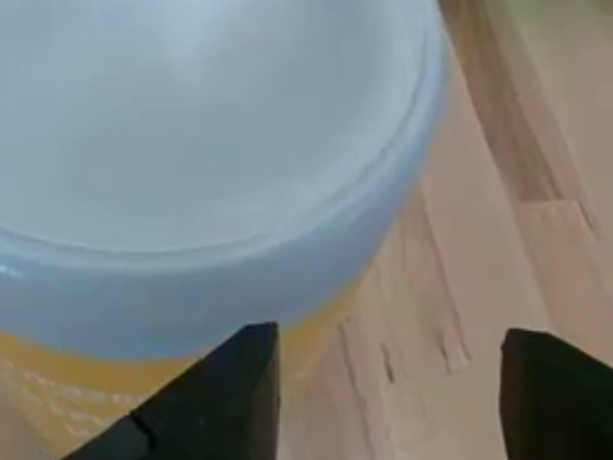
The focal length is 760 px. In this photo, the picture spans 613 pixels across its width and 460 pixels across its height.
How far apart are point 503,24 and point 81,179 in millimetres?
373

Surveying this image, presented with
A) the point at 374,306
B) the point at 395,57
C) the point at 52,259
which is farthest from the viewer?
the point at 374,306

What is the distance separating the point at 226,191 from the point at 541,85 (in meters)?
0.34

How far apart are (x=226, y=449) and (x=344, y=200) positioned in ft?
0.18

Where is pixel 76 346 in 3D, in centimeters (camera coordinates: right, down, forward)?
(-3.6, 1.8, 12.1)

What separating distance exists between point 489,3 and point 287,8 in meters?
0.34

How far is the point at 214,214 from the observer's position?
0.11m

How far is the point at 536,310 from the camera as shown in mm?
353

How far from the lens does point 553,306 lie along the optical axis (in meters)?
0.35

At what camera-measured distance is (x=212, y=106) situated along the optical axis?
122mm

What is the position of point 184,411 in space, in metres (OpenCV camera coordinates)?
(-0.012, 0.018, 0.076)

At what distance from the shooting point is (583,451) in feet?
0.26

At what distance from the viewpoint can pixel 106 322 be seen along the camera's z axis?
115mm

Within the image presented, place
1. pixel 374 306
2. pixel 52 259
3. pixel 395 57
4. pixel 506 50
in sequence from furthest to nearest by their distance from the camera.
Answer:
pixel 506 50 → pixel 374 306 → pixel 395 57 → pixel 52 259

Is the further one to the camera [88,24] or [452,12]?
[452,12]

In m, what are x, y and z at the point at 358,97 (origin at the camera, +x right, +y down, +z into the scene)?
(0.009, -0.022, 0.127)

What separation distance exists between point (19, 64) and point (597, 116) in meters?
0.36

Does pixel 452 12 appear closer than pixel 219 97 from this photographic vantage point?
No

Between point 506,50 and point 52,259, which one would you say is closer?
point 52,259

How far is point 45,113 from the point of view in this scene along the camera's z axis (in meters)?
0.12

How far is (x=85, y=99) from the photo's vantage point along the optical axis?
0.391 ft

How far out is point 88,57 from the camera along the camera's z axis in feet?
0.40

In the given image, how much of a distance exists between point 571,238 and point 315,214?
0.29m
